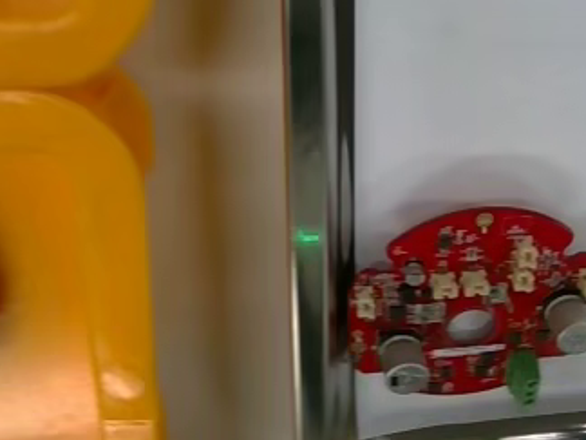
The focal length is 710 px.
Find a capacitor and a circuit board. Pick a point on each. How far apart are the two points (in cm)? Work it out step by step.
Capacitor: at (402, 364), depth ≈ 24.8 cm
Circuit board: at (465, 299), depth ≈ 25.5 cm
Difference in the image plane ≈ 3.2 cm
Depth difference = 25.5 - 24.8 = 0.7 cm
Straight-line distance = √(difference in the image plane² + depth difference²) = √(3.2² + 0.7²) = 3.3 cm
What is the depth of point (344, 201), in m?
0.241
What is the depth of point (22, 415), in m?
0.262
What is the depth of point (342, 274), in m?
0.247
